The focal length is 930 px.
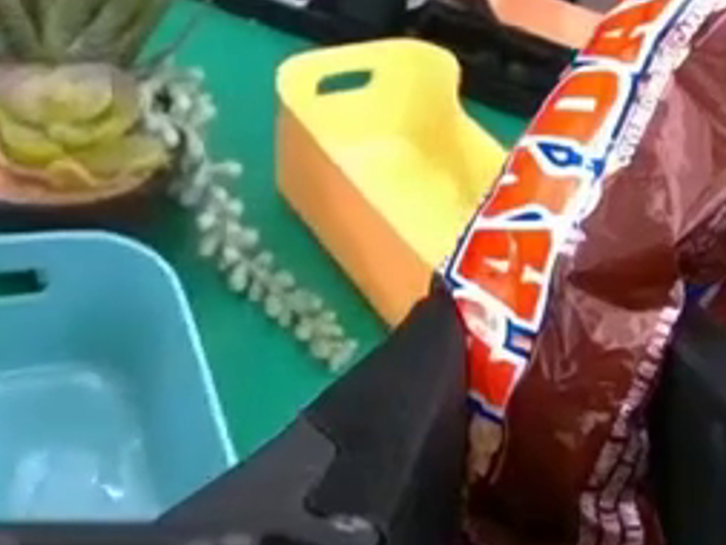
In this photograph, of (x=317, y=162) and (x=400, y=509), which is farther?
(x=317, y=162)

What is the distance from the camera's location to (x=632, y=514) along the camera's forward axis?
0.094 meters

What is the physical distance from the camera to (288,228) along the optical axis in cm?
42.2

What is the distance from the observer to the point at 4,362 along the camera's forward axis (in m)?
0.330

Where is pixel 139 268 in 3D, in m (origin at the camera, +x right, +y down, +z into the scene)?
(-0.073, -0.002, 0.317)

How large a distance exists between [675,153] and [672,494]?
0.034 meters

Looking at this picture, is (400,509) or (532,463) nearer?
(400,509)

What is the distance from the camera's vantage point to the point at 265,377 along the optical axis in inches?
14.31

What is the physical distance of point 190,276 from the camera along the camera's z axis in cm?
39.0

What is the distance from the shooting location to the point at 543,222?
0.301 ft

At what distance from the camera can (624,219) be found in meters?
0.088

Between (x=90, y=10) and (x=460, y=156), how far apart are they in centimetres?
19.0

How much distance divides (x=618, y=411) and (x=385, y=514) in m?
0.035

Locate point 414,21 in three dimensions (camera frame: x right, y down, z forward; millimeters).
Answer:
(31, -148, 537)

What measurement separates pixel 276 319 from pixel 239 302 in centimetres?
1.7

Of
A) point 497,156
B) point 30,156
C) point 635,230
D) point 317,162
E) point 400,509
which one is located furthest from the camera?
point 497,156

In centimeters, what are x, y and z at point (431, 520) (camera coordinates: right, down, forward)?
(0.6, 2.0, 7.8)

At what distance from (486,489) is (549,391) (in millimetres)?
13

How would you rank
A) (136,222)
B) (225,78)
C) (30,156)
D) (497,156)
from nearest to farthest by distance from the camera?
1. (30,156)
2. (136,222)
3. (497,156)
4. (225,78)

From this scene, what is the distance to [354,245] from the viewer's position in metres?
0.386

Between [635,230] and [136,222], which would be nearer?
[635,230]

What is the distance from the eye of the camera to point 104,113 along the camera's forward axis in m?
0.331

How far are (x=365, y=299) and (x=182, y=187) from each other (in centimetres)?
9.0
